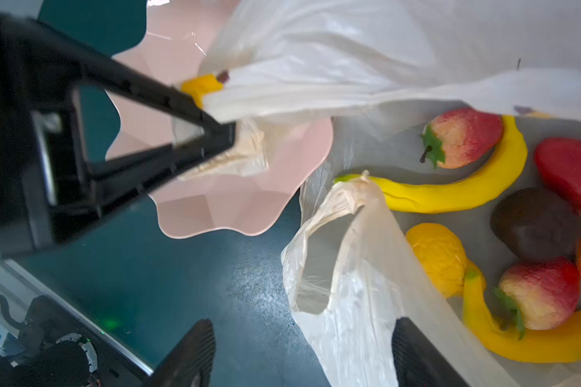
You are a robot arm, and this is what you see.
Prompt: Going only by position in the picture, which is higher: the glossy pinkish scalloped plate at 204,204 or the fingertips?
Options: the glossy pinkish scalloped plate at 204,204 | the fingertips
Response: the glossy pinkish scalloped plate at 204,204

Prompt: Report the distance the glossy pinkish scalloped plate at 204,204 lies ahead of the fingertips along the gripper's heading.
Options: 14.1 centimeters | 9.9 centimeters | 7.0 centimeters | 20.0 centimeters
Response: 20.0 centimeters

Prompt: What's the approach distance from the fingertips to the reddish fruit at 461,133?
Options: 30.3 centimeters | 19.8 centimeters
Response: 19.8 centimeters

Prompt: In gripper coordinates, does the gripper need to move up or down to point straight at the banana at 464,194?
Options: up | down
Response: down

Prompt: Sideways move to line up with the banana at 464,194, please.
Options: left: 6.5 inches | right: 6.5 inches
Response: right: 6.5 inches

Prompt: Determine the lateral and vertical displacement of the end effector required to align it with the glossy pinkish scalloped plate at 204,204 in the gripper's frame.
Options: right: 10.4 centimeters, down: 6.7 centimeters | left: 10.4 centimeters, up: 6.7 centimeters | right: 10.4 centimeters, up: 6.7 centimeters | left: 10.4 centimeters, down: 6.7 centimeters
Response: left: 10.4 centimeters, down: 6.7 centimeters

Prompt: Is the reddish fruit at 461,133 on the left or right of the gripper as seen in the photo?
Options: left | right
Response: right

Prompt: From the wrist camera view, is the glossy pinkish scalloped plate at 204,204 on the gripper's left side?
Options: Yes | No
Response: Yes

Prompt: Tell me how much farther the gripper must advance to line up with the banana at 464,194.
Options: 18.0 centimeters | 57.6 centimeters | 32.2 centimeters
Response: 18.0 centimeters

